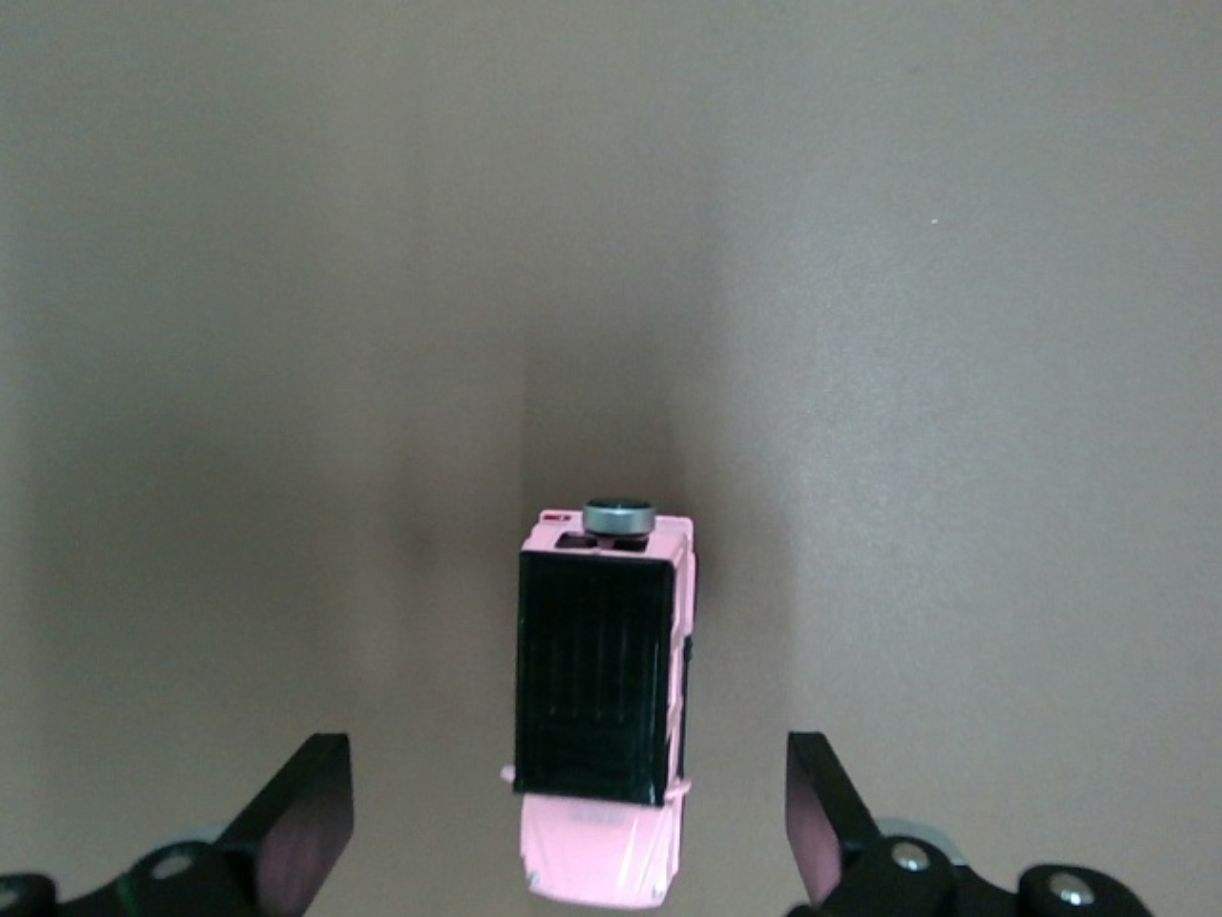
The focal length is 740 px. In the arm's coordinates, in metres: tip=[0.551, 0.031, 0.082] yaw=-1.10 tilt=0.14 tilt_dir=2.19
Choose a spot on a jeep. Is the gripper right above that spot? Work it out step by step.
Jeep: pixel (600, 703)
Where the gripper would land: (597, 683)
Offset right in the image ≈ 0.001 m
Offset up in the image ≈ -0.006 m
Image right, in the arm's axes = (cos(yaw), sin(yaw)) = (cos(-1.10), sin(-1.10)) = (0.454, -0.891)
Image up, in the arm's axes = (-sin(yaw), cos(yaw)) = (0.891, 0.454)
Move = offset right · image right + offset up · image up = 0.001 · (0.454, -0.891) + (-0.006) · (0.891, 0.454) = (-0.005, -0.004) m
New position = tip + move = (0.551, 0.031) + (-0.005, -0.004) = (0.546, 0.027) m
Distance to move = √((-0.005)² + (-0.004)²) = 0.006 m
Lined up (within 0.02 m)? 0.006 < 0.02, so yes
